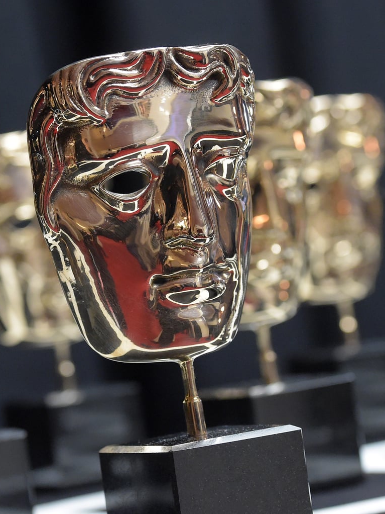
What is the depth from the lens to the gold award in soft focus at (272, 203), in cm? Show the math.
Edge pixels: (283, 78), (270, 326)
Actual span parallel to the image plane ≈ 14.6 cm
Apparent span = √((283 − 270)² + (326 − 78)²) = 248 px
Focal length ≈ 2650 px
Distance from the camera = focal length × actual span ÷ apparent span = 2650 × 14.6 ÷ 248 = 156.0 cm
